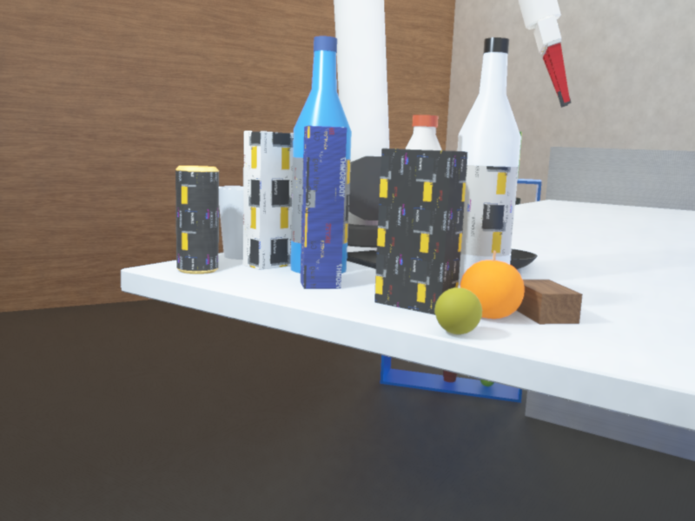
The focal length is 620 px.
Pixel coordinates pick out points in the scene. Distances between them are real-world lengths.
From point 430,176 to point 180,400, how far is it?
2.191 metres

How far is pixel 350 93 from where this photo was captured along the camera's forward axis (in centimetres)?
104.0

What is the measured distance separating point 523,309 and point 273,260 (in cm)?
34.7

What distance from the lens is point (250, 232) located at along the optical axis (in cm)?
83.7

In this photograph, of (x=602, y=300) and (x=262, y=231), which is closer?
(x=602, y=300)

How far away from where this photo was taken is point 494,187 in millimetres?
751

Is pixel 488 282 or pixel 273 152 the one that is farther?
pixel 273 152

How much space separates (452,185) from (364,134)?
0.461m

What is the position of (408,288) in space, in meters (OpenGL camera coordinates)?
(0.064, -0.029, -0.650)

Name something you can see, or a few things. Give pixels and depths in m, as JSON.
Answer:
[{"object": "ball", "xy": [458, 311], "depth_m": 0.550}, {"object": "can", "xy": [197, 219], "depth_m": 0.771}, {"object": "box", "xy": [419, 227], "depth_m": 0.634}]

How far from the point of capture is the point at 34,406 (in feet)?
8.038

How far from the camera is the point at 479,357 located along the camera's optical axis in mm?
542

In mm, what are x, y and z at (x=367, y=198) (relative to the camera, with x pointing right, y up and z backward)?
(33, 104, -1049)

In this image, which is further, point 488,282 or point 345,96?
point 345,96

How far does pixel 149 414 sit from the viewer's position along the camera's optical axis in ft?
7.943

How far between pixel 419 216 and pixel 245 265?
0.311 meters

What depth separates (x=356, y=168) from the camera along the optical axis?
40.86 inches

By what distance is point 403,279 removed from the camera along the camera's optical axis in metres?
0.652
